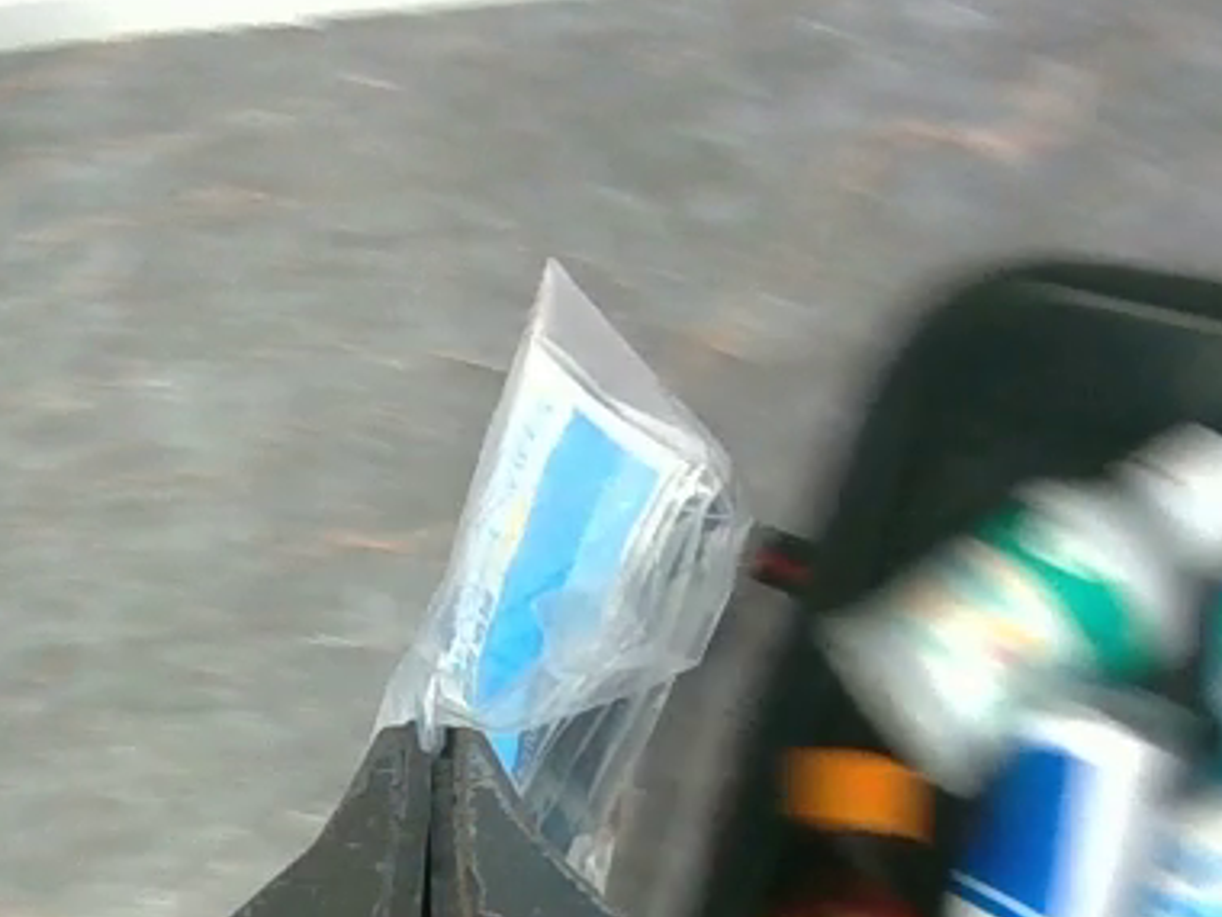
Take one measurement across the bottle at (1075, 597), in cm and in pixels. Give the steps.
True span ~ 4.9 cm
Edges: (1012, 502), (1132, 682)
Apparent span = sqrt((1132 - 1012)**2 + (682 - 502)**2) = 216 px
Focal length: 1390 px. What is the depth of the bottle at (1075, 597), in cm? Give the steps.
Distance = focal length * true span / apparent span = 1390 * 4.9 / 216 = 31.5 cm
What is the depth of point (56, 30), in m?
0.472
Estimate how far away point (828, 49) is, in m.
0.411
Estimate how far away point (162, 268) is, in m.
0.439
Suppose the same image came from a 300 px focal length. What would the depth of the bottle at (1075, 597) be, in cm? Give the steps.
Distance = focal length * true span / apparent span = 300 * 4.9 / 216 = 6.8 cm
